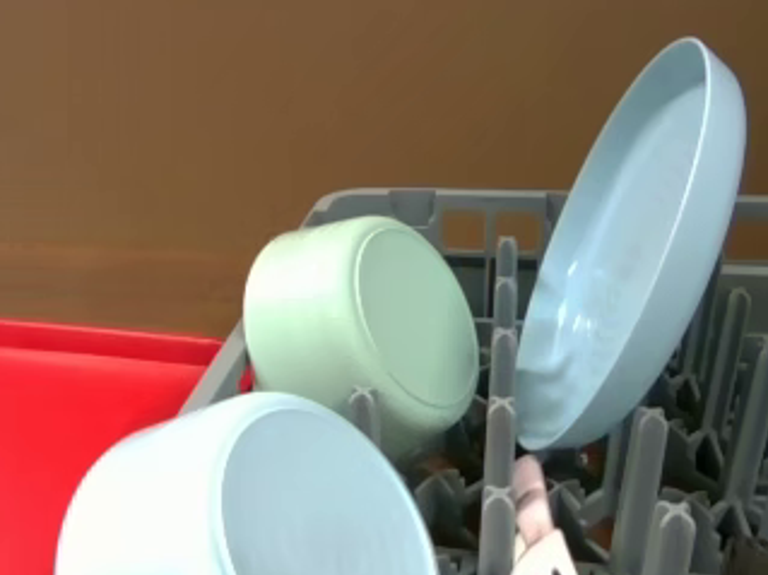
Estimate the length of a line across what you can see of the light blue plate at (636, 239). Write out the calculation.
Real span ≈ 15.7 cm
Opposite edges: (543, 449), (718, 60)
Span in the image = √((718 − 543)² + (449 − 60)²) = 427 px
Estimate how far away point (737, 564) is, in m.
0.090
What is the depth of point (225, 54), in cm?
60.2
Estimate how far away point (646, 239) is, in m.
0.369
